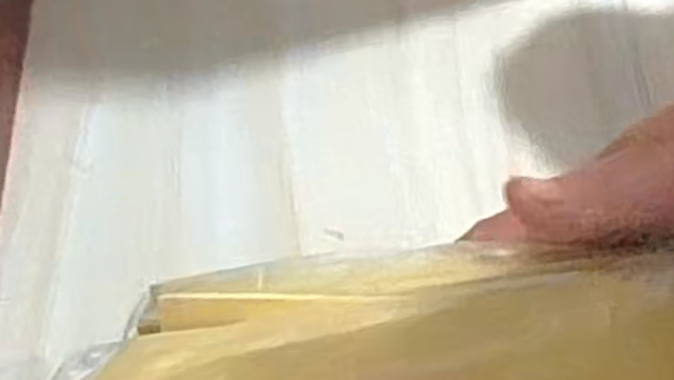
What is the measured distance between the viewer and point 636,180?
28.3 cm

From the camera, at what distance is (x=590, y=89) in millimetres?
649

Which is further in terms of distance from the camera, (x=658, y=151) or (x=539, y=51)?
(x=539, y=51)

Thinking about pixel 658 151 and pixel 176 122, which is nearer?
pixel 658 151

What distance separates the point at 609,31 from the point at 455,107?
0.12 metres

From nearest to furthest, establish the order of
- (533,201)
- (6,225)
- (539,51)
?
(533,201) < (6,225) < (539,51)

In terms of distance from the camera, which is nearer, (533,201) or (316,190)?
(533,201)

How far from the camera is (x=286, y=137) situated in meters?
0.63

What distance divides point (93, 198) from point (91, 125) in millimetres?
47

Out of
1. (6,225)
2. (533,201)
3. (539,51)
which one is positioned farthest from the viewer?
(539,51)

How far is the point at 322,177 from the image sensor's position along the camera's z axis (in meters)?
0.62

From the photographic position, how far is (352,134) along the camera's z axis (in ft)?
2.07

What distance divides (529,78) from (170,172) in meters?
0.24

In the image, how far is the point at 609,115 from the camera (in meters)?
0.64

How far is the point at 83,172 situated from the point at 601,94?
1.099 feet

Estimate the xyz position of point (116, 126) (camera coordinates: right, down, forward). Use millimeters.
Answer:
(-136, -39, 611)

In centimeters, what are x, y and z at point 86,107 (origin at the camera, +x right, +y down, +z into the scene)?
(-15.5, -5.1, 61.1)

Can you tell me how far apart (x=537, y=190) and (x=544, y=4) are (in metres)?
0.43

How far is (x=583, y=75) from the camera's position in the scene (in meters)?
0.65

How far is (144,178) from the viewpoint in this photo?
606 millimetres

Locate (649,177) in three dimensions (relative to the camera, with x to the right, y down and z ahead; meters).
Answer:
(0.090, -0.004, 0.285)

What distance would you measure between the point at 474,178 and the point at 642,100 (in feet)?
0.42

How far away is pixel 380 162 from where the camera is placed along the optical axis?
62.6 cm
